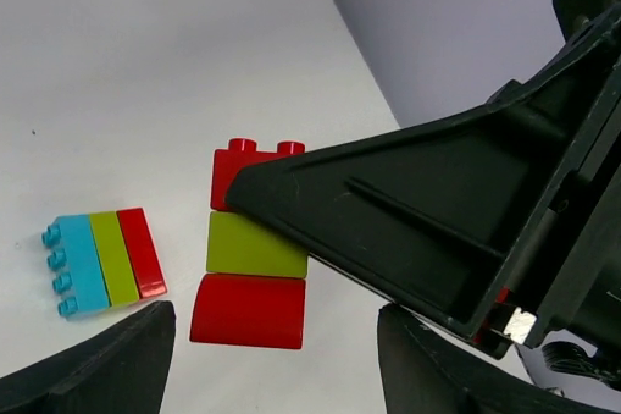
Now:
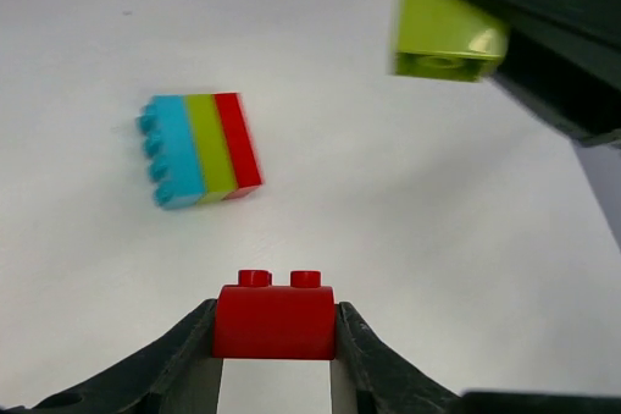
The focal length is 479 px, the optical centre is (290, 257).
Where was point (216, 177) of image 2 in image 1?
[120, 289]
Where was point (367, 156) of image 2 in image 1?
hidden
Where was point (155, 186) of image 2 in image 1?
[59, 299]
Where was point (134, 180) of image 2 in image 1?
[38, 294]
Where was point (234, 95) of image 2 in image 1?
[138, 210]
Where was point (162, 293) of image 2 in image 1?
hidden
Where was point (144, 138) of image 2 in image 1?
[49, 253]
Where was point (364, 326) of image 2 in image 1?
on the gripper
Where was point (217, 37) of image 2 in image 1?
[123, 152]
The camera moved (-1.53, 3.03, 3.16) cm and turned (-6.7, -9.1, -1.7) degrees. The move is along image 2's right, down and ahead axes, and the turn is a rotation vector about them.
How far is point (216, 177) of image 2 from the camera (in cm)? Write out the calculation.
Match in image 1: (120, 289)
Lens distortion: small
Corrected for the turn = (120, 289) rotated by (6.7, 9.1, 1.7) degrees = (202, 229)
Parallax in y = 229 - 177 = 52 px
Pixels from centre = 229 - 257 = -28 px
Depth = (focal length * move down - pixels from centre * move ahead) / parallax = (479 * 3.03 - (-28) * 3.16) / 52 = (1451.37 - (-88.48)) / 52 = 1539.85 / 52 = 29.6 cm
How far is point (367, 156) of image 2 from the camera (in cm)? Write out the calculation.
Match in image 1: hidden, so can't triangulate
Depth ≈ 39.9 cm
